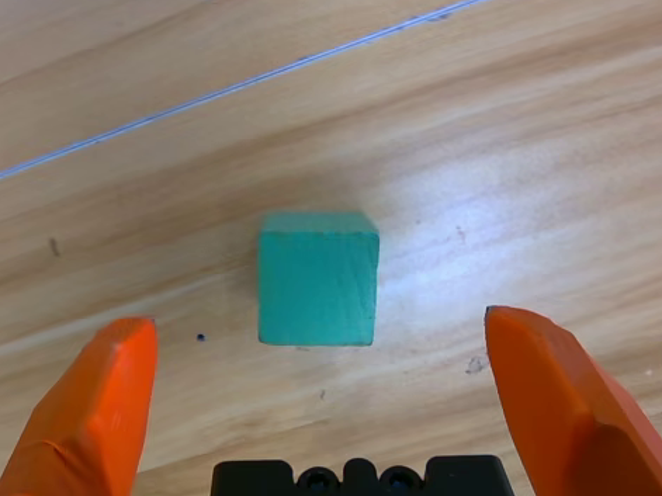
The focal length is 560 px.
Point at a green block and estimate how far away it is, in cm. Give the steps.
Pixel: (315, 255)
Edge pixels: (259, 278), (375, 278)
Span in the image = 375 − 259 = 116 px
Real span ≈ 3.9 cm
Distance = focal length × real span ÷ span in the image = 560 × 3.9 ÷ 116 = 18.8 cm
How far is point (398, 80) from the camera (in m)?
0.205
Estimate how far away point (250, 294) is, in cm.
23.1
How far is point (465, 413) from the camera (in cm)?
24.7
